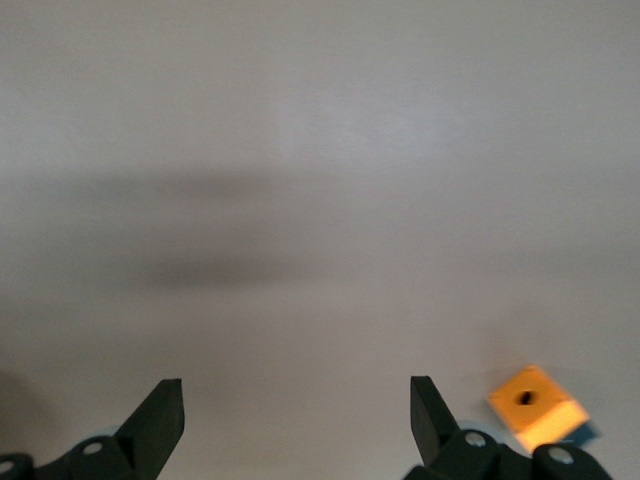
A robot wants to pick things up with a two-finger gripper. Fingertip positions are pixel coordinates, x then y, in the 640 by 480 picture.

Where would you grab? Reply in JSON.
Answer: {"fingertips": [[502, 427], [571, 394]]}

